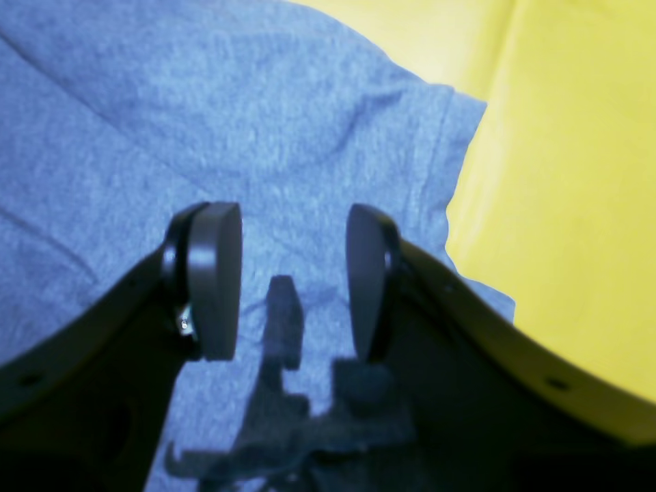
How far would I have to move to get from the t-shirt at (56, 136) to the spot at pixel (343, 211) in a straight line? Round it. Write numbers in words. Seven inches
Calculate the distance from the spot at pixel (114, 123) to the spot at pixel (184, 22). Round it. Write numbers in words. Three inches
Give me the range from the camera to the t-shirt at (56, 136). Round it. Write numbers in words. Eight inches
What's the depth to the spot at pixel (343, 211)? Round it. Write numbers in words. Eight inches
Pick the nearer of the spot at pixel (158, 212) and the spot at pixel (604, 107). The spot at pixel (158, 212)
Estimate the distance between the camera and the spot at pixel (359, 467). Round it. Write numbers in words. Seven inches
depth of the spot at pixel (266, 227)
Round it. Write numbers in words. Eight inches
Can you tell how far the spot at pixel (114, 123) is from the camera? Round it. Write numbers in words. Eight inches
